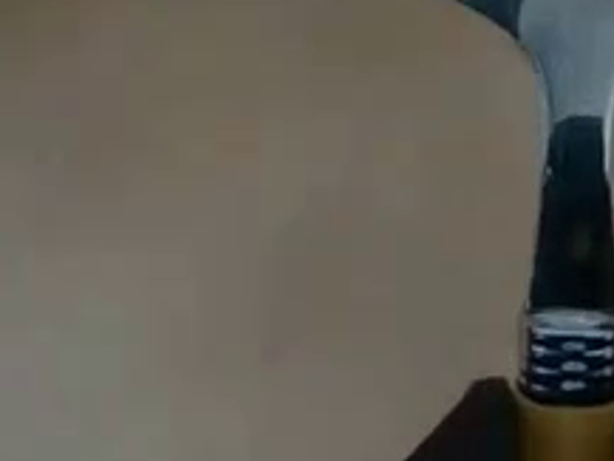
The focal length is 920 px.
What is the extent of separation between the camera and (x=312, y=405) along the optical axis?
0.153m

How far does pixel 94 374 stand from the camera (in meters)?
0.157

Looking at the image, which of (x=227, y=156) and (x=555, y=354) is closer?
(x=555, y=354)

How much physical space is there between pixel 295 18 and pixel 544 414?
0.080m

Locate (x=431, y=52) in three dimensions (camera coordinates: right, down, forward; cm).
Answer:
(2.0, -2.8, 14.3)

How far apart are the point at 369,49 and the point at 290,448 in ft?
0.217

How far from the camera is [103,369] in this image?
0.156 meters

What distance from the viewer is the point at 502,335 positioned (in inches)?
5.78

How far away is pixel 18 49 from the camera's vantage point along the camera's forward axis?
0.151 meters

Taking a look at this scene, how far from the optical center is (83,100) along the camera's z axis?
0.496 feet

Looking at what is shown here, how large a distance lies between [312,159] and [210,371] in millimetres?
38

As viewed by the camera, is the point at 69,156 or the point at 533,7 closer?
the point at 533,7

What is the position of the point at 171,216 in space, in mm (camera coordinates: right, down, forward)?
(-20, -2, 152)

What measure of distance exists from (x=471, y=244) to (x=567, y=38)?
59mm

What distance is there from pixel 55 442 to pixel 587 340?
0.102 m

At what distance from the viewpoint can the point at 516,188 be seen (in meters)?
0.144

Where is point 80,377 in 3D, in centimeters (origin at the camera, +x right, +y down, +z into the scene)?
(-3.5, 2.4, 15.7)

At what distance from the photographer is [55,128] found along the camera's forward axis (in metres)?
0.152

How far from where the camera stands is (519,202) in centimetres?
14.4
